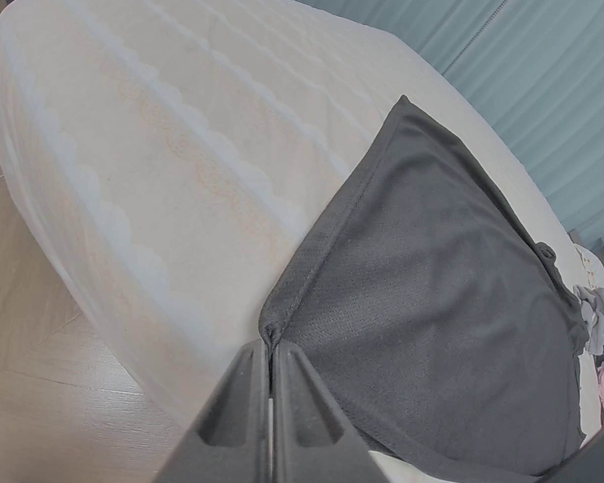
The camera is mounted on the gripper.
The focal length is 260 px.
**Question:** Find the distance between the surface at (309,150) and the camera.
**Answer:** 186 millimeters

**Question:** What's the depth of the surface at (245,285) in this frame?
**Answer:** 121 millimeters

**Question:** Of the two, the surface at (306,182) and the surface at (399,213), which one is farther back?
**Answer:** the surface at (399,213)

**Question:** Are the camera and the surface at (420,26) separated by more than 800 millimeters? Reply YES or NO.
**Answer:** YES

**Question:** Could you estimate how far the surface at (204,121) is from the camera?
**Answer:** 147 millimeters

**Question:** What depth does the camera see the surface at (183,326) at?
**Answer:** 105 millimeters

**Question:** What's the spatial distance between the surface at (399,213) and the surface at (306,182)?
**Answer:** 81 millimeters

